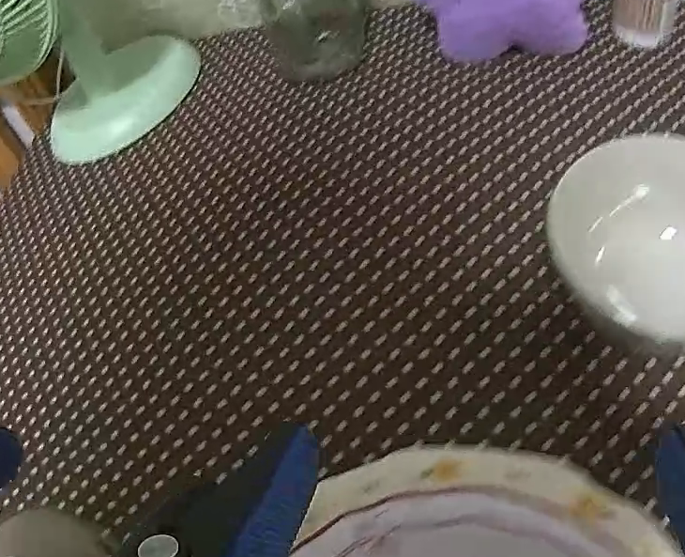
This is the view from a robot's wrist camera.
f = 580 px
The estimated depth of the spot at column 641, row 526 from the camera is 19.4 centimetres.
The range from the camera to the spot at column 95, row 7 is 55.4 centimetres.
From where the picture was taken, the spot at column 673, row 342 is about 20.6 centimetres away.
